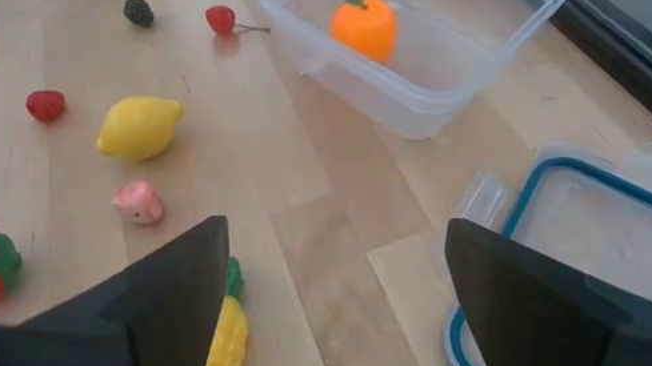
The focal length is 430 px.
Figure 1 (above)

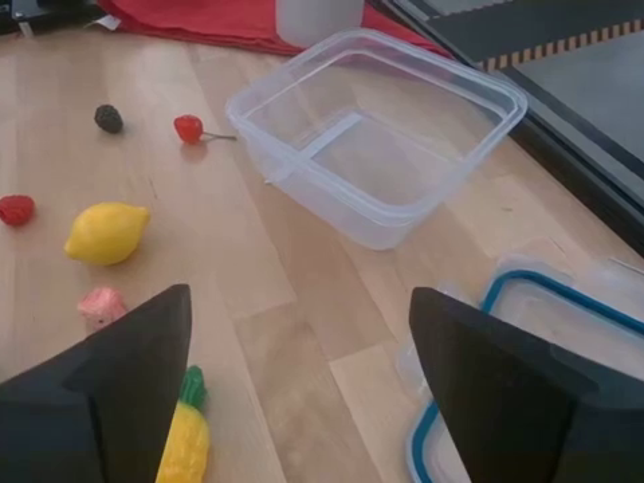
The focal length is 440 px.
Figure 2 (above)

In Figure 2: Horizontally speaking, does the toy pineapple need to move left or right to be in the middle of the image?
Right
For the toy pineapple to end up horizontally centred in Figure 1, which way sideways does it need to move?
Right
